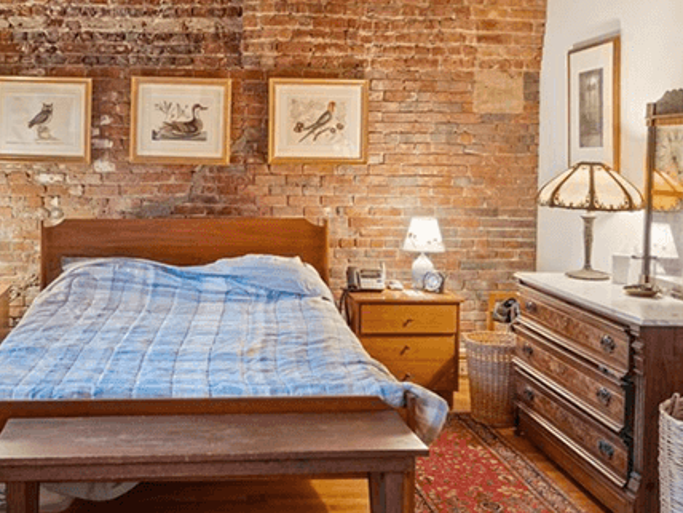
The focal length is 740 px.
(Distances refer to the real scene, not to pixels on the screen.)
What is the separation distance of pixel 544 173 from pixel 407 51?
1133 mm

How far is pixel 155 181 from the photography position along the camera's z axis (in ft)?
14.6

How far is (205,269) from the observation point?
14.0 ft

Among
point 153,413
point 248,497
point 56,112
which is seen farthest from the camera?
point 56,112

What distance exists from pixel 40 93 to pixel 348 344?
2411 mm

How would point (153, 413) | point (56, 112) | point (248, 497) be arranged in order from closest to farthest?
point (153, 413) < point (248, 497) < point (56, 112)

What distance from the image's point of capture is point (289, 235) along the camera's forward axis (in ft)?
14.8

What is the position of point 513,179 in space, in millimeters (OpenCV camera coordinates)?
(1052, -500, 4891)

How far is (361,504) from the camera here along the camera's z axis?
127 inches

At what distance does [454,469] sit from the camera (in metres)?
3.64

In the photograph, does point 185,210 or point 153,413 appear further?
point 185,210

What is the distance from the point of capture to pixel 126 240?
4.30 meters

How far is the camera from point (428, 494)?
11.0 feet

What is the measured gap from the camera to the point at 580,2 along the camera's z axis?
4372 millimetres

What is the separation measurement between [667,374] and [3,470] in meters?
2.33

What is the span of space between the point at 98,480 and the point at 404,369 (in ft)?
7.73

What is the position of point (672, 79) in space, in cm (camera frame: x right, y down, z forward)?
(146, -81, 357)

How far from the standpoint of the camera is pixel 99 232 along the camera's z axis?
4.27 meters

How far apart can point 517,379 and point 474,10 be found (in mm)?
2235

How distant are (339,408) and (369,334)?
156 cm

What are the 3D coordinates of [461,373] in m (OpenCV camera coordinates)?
(0.73, 0.72, 5.01)

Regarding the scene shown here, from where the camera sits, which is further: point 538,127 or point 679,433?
point 538,127
